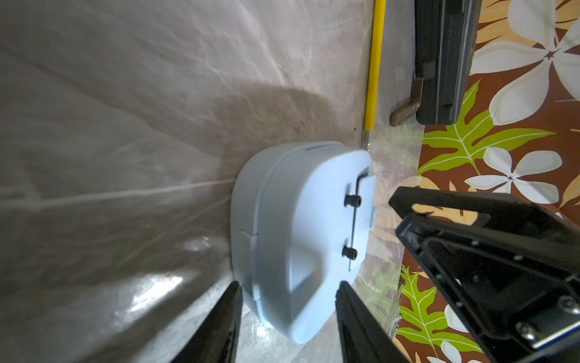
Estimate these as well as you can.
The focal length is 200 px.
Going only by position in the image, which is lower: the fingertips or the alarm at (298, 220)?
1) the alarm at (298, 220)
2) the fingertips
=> 2
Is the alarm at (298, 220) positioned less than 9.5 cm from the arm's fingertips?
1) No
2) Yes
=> 2
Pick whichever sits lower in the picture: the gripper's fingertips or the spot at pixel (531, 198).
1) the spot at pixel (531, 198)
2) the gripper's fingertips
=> 2
